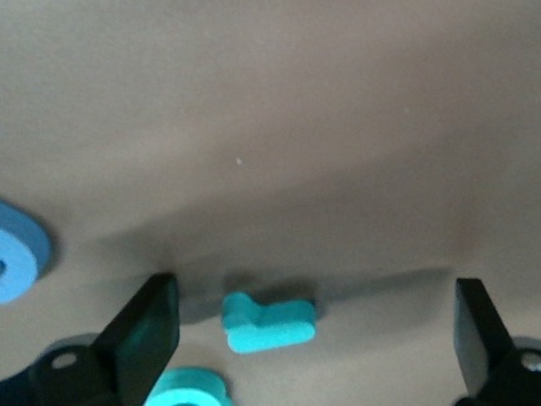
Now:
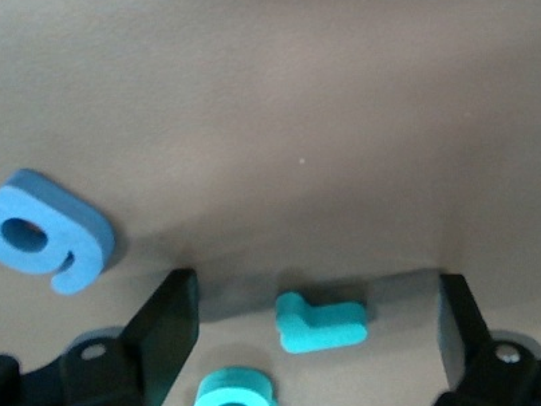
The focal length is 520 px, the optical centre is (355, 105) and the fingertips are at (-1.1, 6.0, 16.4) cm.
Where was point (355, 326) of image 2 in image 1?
[302, 324]
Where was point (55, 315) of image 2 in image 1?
out of view
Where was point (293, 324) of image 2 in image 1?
[240, 324]
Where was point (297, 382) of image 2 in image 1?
[251, 380]
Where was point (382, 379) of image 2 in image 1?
[337, 375]
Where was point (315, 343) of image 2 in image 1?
[263, 342]
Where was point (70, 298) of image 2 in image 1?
[5, 307]
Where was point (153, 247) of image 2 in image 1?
[92, 252]
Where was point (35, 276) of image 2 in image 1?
out of view
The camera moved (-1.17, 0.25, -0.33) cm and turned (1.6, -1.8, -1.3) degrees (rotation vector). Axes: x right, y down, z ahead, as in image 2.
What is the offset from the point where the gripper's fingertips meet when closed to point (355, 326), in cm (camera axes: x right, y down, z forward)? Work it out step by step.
Match in image 1: (302, 324)
Lens distortion: small
Corrected for the turn = (302, 324) rotated by (-1.6, 1.8, 1.3) degrees = (313, 340)
Shift in x = 313 - 355 = -42 px
Pixels from centre = 313 - 355 = -42 px
Depth = (focal length * move right - pixels from centre * move ahead) / shift = (520 * (-1.17) - (-42) * (-0.33)) / (-42) = (-608.4 - 13.86) / (-42) = -622.26 / (-42) = 14.8 cm
Right of the camera = (x - centre x) * depth / focal length = (355 - 355) * 14.8 / 520 = 0.0 cm
Down from the camera = (y - centre y) * depth / focal length = (326 - 105) * 14.8 / 520 = 6.3 cm
Offset = (right, down, depth) - fingertips = (0.0, 6.3, 14.8) - (-1.1, 6.0, 16.4) = (1.1, 0.3, -1.6) cm
Between the fingers? yes
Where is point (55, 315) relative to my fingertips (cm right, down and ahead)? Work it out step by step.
Match in image 1: out of view, so can't triangulate
Estimated depth: about 15.3 cm
Right of the camera = (x - centre x) * depth / focal length = (55 - 355) * 15.3 / 520 = -8.8 cm
Down from the camera = (y - centre y) * depth / focal length = (315 - 105) * 15.3 / 520 = 6.2 cm
Offset = (right, down, depth) - fingertips = (-8.8, 6.2, 15.3) - (-1.1, 6.0, 16.4) = (-7.7, 0.2, -1.1) cm
Between the fingers? no
